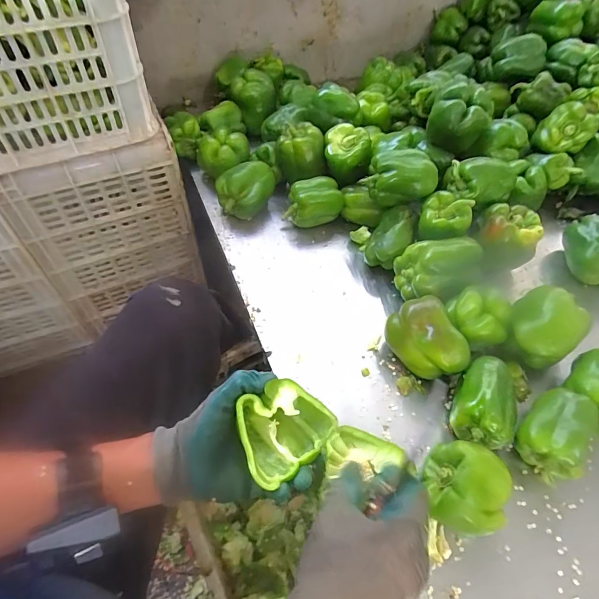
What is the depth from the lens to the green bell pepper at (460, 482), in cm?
42.1
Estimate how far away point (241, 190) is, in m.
0.66
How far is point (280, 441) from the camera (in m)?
0.40
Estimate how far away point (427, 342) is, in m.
0.49
